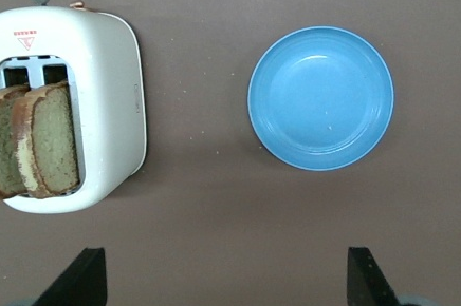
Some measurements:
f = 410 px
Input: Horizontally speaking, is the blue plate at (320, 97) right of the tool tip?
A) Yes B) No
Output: A)
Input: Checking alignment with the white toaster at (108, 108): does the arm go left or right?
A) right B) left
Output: B)
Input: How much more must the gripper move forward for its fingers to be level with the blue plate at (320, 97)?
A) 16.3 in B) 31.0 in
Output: A)
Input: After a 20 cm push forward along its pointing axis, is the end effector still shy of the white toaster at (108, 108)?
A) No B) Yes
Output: B)
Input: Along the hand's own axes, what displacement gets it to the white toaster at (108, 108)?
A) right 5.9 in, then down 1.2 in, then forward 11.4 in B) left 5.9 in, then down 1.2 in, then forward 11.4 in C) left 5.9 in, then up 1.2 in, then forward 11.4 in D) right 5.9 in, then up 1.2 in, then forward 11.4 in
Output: C)
